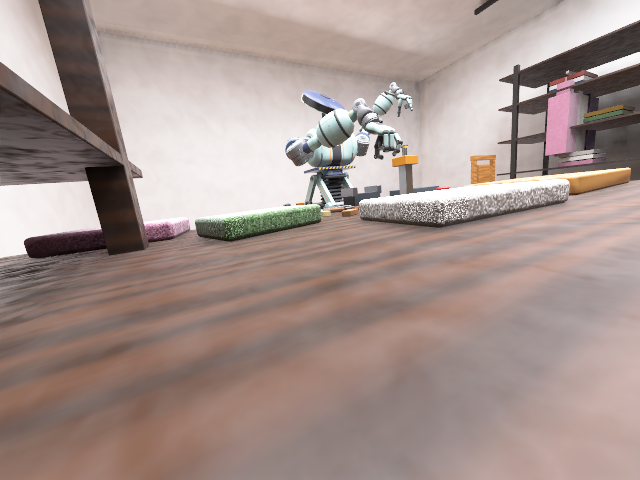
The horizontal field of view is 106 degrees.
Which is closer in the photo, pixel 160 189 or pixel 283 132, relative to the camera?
pixel 160 189

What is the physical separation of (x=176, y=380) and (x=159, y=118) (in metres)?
4.985

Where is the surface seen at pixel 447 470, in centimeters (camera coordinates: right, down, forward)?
(3.2, 5.8, 6.0)

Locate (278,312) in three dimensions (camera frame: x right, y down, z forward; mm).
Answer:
(-27, 47, 156)

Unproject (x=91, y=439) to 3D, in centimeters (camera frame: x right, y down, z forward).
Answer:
(-7.6, 6.6, 8.0)

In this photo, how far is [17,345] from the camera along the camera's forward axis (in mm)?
151

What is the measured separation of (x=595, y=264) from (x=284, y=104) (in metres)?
5.438

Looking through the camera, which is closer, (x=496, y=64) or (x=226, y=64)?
(x=226, y=64)

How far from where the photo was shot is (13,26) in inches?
86.34

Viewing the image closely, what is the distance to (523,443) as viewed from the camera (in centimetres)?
6.5

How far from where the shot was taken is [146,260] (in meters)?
0.383

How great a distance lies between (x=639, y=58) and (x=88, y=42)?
6.097 m

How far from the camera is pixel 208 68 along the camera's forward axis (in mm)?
4128

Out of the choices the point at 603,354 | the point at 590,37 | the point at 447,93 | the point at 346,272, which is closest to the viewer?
the point at 603,354

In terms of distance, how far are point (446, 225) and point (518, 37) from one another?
6.517 meters

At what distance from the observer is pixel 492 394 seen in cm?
8.0

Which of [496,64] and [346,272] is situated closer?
[346,272]

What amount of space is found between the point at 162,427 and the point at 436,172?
7.287 metres

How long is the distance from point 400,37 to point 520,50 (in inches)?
88.88

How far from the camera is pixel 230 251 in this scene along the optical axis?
0.380 meters

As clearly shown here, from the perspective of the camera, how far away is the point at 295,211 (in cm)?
57.0

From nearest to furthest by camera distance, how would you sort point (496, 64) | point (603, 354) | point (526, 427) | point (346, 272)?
point (526, 427) → point (603, 354) → point (346, 272) → point (496, 64)

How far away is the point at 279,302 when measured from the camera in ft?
0.560
